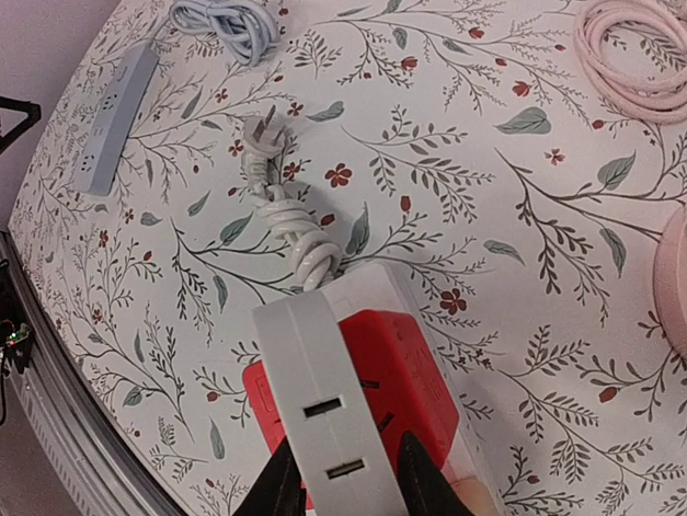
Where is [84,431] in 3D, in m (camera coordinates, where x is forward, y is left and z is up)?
(0.295, 0.268, -0.180)

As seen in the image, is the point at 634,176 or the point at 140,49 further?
the point at 140,49

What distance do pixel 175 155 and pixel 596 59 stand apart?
1.073ft

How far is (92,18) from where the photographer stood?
458mm

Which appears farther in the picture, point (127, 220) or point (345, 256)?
point (127, 220)

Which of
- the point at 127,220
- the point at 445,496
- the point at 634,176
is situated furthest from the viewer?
the point at 127,220

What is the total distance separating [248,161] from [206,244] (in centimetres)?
6.8

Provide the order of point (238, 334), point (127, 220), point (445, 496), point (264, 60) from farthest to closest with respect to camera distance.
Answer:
point (127, 220), point (264, 60), point (238, 334), point (445, 496)

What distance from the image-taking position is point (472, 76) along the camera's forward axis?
20.9 cm

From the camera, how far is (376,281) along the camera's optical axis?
0.181m

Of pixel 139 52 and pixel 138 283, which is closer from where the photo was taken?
pixel 138 283

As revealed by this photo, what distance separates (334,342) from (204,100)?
29.9 cm

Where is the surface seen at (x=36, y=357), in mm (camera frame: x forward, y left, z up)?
(354, 392, -128)

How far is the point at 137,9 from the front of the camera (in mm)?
412

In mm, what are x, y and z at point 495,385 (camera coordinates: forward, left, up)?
(178, -80, -67)

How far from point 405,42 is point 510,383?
229 mm

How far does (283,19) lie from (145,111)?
0.172 metres

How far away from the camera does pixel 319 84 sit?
0.252 meters

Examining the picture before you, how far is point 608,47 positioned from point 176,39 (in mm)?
411

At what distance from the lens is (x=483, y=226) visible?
0.637 ft

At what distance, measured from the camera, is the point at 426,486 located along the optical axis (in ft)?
0.212

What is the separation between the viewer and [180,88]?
1.037 feet

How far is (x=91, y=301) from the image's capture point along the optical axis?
1.030ft
